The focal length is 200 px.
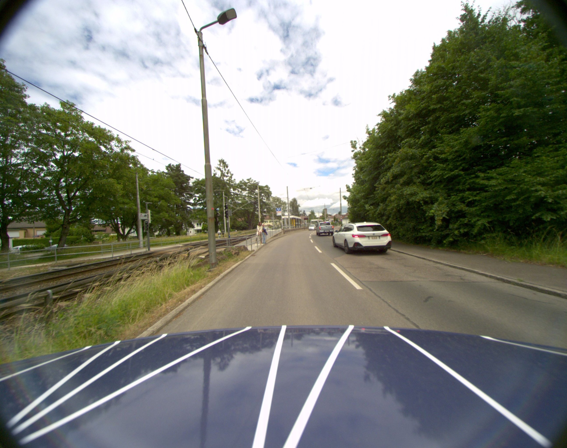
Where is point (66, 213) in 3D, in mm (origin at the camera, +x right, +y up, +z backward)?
(-22757, 1359, -20738)

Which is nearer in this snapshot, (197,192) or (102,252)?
(102,252)

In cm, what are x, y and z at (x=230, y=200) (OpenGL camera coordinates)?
(-1470, 690, -5395)

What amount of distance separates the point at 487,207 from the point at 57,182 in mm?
29396

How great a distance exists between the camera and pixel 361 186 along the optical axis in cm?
1719

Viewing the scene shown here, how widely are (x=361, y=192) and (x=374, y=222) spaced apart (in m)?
3.24

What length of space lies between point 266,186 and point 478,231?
54.1 m

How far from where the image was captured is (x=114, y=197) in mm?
20442

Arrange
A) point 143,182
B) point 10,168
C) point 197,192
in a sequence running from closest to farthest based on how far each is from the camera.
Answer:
1. point 10,168
2. point 143,182
3. point 197,192

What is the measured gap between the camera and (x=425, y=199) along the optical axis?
917cm

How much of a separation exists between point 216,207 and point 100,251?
27.6 metres

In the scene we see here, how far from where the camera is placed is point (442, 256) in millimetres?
8279

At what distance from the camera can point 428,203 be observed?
9096 millimetres

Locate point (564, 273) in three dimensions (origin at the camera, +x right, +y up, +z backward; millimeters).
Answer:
(7183, -1218, -5111)

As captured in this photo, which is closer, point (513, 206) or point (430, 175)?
point (513, 206)

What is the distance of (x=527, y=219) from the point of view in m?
6.29

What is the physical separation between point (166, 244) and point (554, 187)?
29.2 m

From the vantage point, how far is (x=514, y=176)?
258 inches

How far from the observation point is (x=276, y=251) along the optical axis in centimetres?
1232

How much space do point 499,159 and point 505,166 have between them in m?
2.01

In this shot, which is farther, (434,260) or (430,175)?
(430,175)

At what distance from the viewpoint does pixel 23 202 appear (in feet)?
49.3

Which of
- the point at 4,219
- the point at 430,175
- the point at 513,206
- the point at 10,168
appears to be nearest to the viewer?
the point at 513,206
